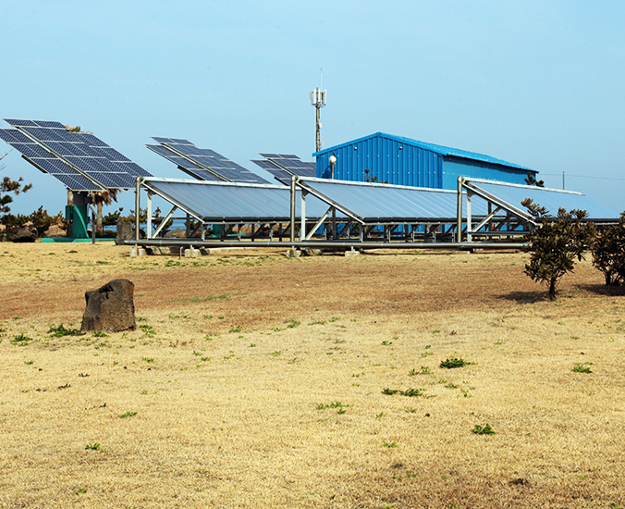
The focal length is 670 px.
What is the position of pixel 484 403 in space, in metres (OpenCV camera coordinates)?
(1.70, 1.47, 6.62)

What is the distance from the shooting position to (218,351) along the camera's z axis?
992 cm

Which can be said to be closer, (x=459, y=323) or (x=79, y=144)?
(x=459, y=323)

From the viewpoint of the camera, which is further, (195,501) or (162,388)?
(162,388)

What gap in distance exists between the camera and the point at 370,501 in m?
4.37

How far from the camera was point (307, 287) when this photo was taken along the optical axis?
1639 centimetres

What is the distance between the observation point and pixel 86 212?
40002 mm

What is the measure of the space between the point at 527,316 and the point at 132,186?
29921mm

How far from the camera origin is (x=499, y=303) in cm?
1310

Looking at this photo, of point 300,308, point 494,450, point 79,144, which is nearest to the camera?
point 494,450

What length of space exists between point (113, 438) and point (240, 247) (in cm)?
2272

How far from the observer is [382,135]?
44.6 m

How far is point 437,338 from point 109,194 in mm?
43970

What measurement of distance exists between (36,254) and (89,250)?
8.31ft

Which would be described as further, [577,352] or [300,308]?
[300,308]

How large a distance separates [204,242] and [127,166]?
1803cm

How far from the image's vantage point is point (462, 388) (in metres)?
7.26

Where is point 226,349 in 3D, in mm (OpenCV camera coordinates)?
(-1288, 1427, 10028)

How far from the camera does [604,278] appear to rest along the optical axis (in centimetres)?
1618

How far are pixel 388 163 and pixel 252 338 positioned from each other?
115 ft

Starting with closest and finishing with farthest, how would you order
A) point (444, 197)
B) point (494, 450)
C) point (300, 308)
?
point (494, 450) < point (300, 308) < point (444, 197)

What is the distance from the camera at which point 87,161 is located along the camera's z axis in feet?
133

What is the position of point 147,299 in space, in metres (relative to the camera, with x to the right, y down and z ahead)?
(-3.75, 1.02, 15.12)
